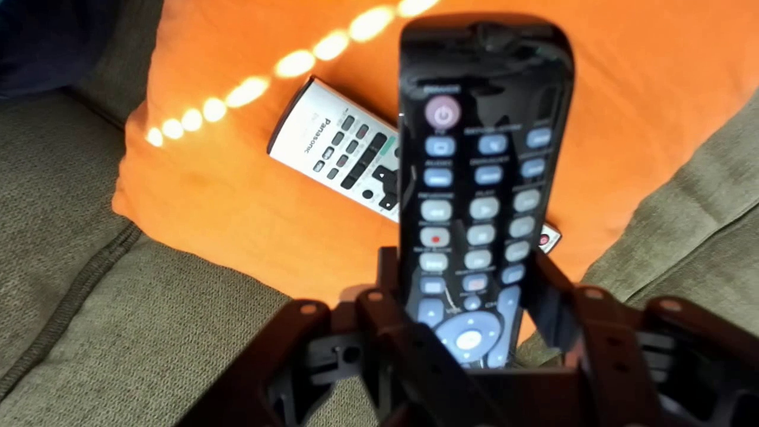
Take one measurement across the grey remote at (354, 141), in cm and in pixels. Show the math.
Actual size ≈ 4.9 cm
Edge pixels: (330, 187), (370, 112)
Size in the image = √((370 - 330)² + (187 - 112)²) = 85 px
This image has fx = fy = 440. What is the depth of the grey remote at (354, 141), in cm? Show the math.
Distance = focal length × actual size / size in the image = 440 × 4.9 / 85 = 25.4 cm
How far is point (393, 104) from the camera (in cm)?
24.2
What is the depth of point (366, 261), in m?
0.300
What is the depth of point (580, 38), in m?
0.221
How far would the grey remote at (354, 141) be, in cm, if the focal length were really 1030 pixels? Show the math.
Distance = focal length × actual size / size in the image = 1030 × 4.9 / 85 = 59.4 cm
